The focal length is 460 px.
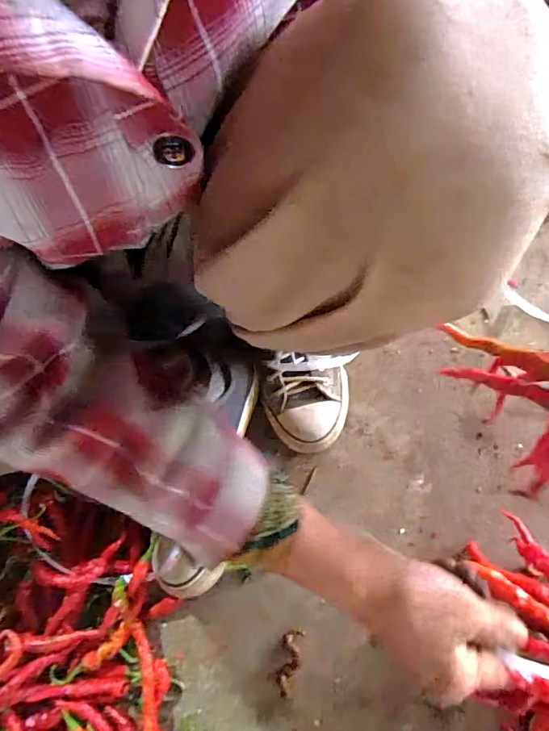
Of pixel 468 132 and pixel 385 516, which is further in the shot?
pixel 385 516

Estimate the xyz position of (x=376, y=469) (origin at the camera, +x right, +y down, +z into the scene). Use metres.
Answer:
(0.107, 0.109, 0.482)

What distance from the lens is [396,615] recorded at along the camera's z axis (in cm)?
26.2

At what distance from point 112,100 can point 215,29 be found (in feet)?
0.136

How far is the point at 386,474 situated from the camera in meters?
0.479

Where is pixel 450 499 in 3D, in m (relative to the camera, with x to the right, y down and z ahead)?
(0.180, 0.136, 0.467)

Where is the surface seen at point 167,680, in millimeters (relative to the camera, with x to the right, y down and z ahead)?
(-96, 282, 409)

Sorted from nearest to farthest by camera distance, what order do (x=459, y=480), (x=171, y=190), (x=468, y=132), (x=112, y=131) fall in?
(x=468, y=132) → (x=112, y=131) → (x=171, y=190) → (x=459, y=480)

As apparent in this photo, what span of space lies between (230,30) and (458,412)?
17.31 inches

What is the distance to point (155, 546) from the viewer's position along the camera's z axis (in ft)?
1.376

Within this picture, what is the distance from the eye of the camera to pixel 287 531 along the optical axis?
26.4 centimetres

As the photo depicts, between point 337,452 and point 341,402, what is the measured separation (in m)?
0.054

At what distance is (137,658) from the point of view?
0.427m

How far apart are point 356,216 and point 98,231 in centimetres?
11.6

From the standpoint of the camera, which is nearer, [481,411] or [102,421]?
[102,421]

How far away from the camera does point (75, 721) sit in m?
0.394

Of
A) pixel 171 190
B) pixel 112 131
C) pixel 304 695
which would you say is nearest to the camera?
pixel 112 131

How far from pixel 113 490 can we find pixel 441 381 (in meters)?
0.383

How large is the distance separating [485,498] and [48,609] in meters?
0.438

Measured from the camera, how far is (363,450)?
19.23 inches

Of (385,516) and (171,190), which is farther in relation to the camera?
(385,516)

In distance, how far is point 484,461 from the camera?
0.478m

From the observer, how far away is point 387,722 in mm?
403
